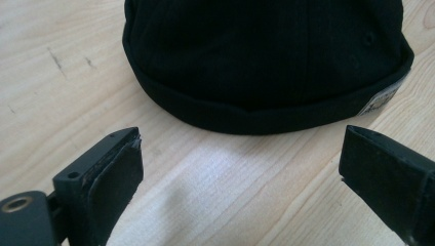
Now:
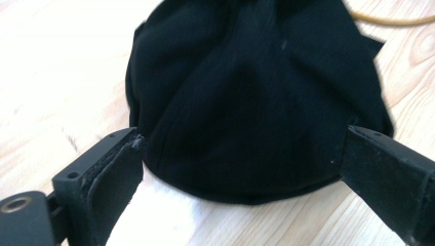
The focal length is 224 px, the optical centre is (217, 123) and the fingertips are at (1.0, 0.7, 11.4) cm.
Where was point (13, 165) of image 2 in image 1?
out of view
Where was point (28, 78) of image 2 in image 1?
out of view
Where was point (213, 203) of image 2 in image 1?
[206, 131]
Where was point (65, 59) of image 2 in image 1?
out of view
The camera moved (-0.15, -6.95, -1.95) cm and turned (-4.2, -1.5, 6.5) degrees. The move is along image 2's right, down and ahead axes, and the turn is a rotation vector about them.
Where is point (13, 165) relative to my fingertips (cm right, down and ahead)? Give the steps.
Same point in image 1: out of view, so can't triangulate
Estimated depth ~ 20.4 cm
Right of the camera ~ -18.8 cm
Down from the camera ~ 3.9 cm
From the fingertips = (right, down, depth) - fingertips = (-18.8, 3.9, 20.4) - (1.0, 0.7, 11.4) = (-19.8, 3.2, 9.0) cm
Between the fingers? no
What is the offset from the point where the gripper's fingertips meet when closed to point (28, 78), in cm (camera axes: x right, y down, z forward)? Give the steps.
Same point in image 1: out of view, so can't triangulate
Estimated depth ~ 24.3 cm
Right of the camera ~ -20.8 cm
Down from the camera ~ -4.9 cm
From the fingertips = (right, down, depth) - fingertips = (-20.8, -4.9, 24.3) - (1.0, 0.7, 11.4) = (-21.8, -5.6, 12.9) cm
Between the fingers? no
